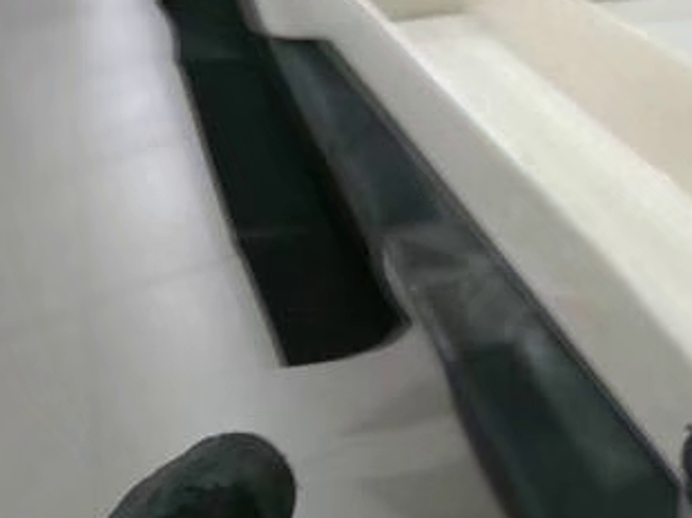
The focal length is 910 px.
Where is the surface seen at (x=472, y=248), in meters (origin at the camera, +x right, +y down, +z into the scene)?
(0.029, -0.002, 0.211)

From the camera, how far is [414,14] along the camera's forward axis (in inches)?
12.81

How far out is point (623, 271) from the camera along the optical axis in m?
0.153

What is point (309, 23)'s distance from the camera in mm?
331

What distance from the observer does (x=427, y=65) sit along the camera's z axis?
0.783ft

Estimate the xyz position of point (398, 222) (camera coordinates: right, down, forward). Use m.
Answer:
(0.014, -0.009, 0.235)

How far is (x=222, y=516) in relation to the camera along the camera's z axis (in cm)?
8.2

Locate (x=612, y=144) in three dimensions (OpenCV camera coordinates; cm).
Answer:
(6.6, -2.8, 22.6)

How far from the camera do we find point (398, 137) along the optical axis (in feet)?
0.866

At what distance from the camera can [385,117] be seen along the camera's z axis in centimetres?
27.3

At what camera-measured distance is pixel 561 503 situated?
15.7cm

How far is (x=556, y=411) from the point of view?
6.65 inches
